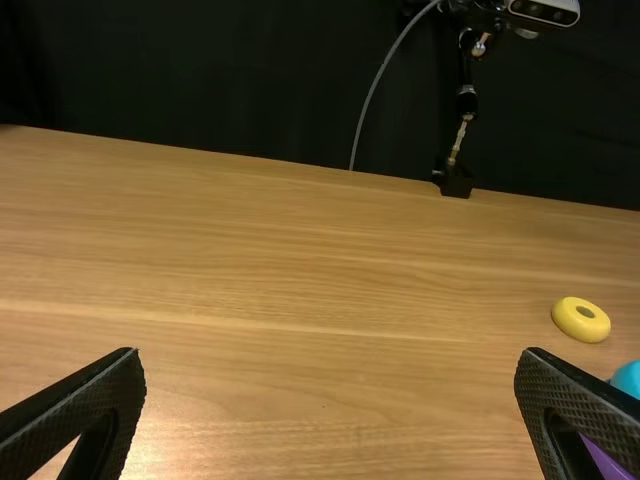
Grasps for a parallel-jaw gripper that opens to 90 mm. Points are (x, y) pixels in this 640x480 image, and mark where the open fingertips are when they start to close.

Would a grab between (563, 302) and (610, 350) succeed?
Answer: Yes

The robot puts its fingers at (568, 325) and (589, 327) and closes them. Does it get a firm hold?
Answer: No

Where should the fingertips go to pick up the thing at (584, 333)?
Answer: [[542, 303], [616, 347]]

